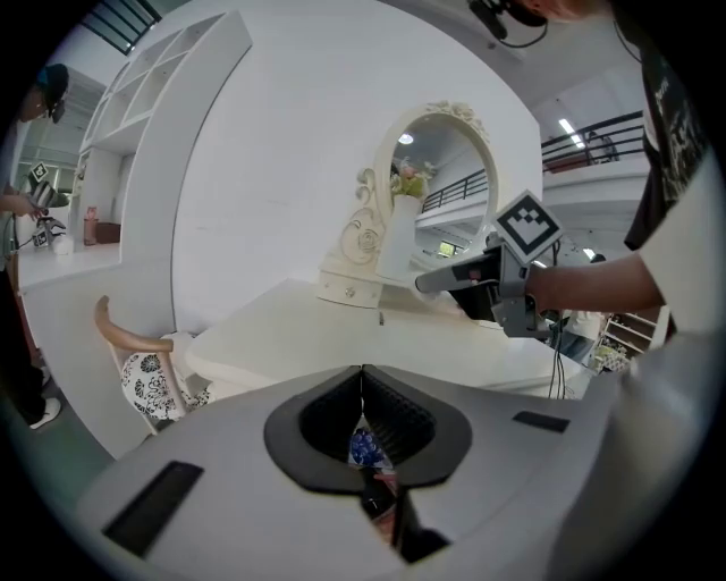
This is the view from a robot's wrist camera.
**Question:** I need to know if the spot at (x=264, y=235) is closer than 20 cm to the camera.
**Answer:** No.

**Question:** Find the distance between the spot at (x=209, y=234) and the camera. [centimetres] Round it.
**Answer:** 51 cm.

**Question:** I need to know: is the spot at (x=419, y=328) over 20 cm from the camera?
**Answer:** Yes.

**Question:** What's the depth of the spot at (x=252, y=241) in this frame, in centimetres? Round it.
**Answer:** 53 cm.

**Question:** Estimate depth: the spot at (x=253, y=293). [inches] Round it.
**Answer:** 22 in.

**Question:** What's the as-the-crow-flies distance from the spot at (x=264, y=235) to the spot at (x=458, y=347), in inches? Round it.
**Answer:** 26 in.

